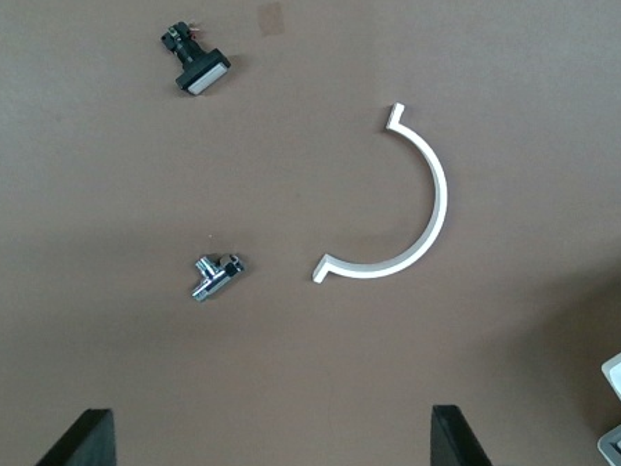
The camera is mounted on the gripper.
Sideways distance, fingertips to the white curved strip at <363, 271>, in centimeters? 6.3 centimeters to the right
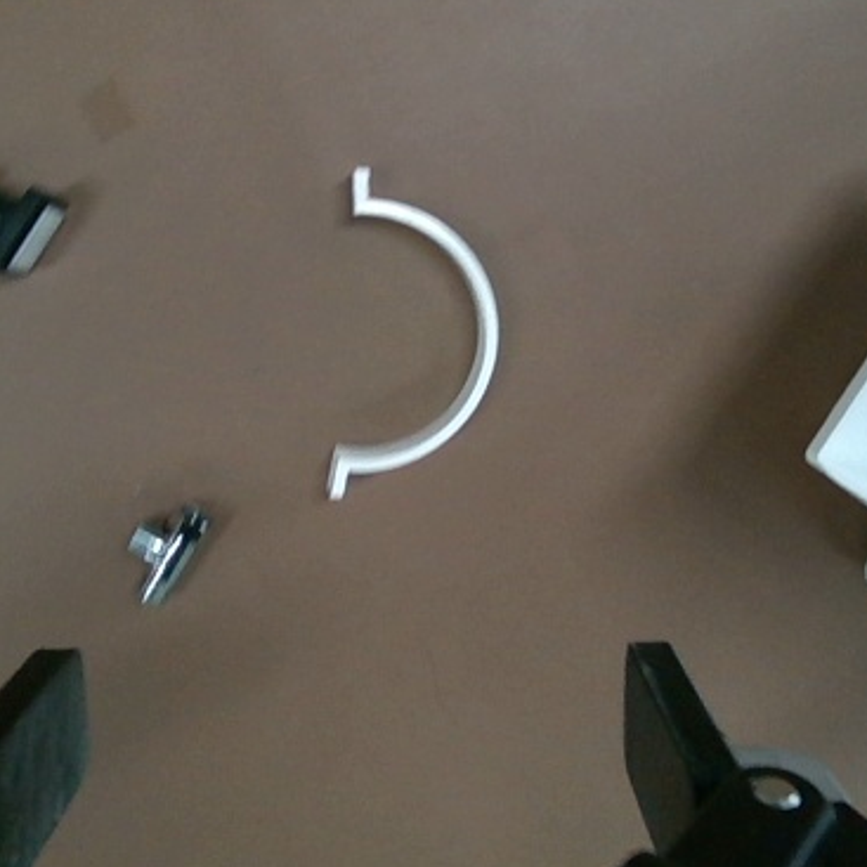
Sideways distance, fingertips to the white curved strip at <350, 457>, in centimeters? 3.1 centimeters to the left
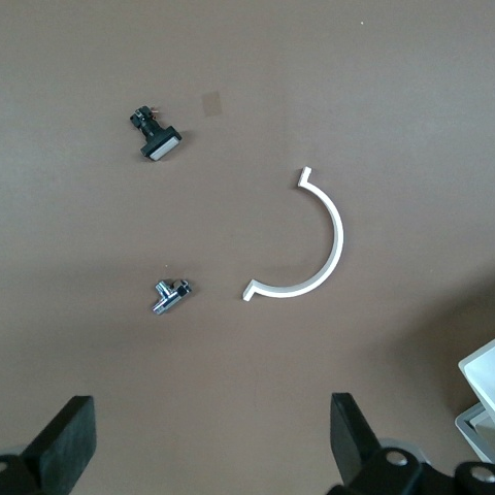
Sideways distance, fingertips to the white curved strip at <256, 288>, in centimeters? 3.1 centimeters to the right
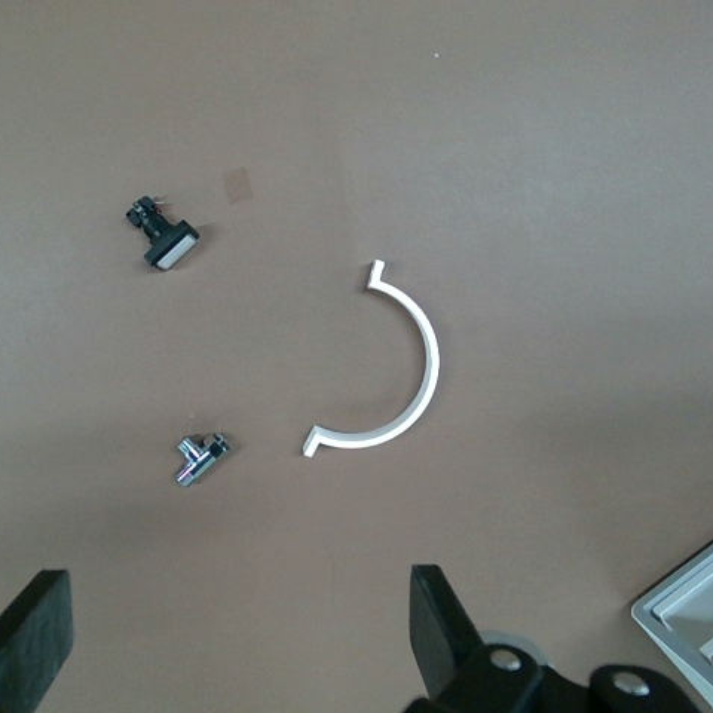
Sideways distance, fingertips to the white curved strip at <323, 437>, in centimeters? 5.1 centimeters to the right
